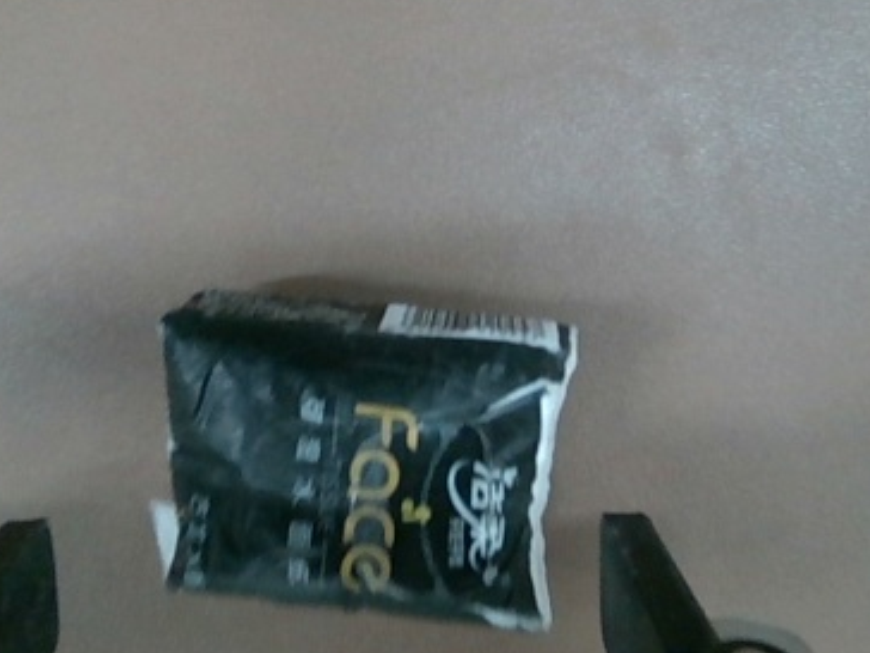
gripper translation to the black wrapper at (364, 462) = right: 6mm, up: 15mm, back: 3mm
